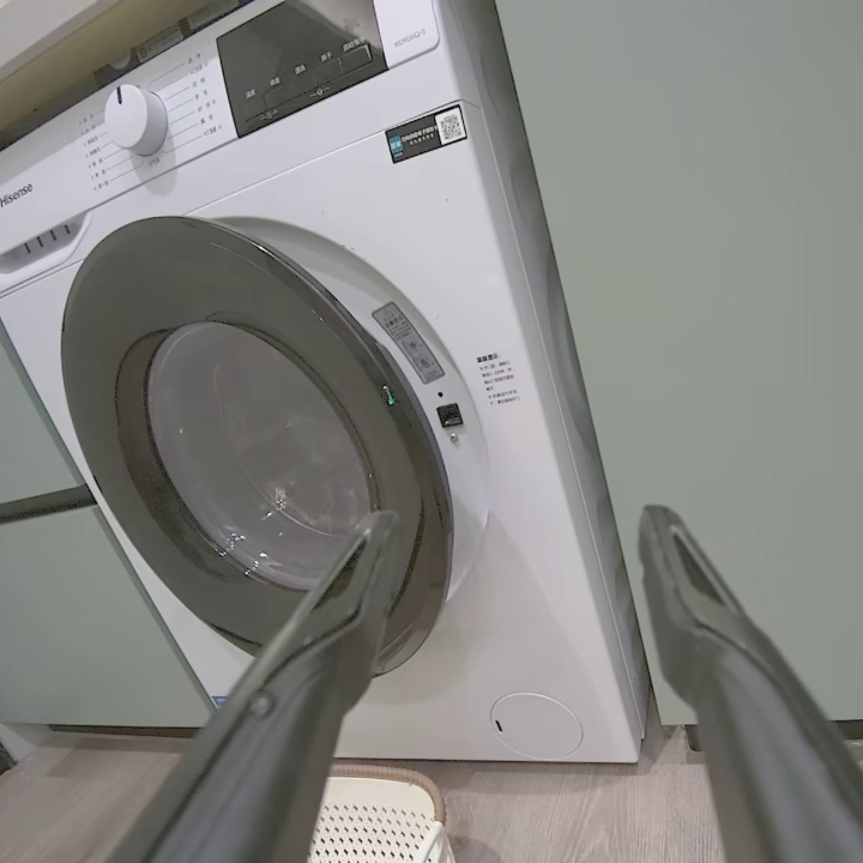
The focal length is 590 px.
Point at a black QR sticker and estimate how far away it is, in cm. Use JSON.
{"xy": [424, 130], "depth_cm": 46.7}
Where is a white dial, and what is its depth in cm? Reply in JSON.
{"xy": [134, 119], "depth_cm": 50.3}
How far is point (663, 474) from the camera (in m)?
0.536
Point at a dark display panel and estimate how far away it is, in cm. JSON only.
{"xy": [294, 55], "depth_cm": 47.5}
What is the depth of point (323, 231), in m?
0.516
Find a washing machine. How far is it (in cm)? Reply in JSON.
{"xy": [541, 505], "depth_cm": 56.9}
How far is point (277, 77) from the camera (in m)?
0.483
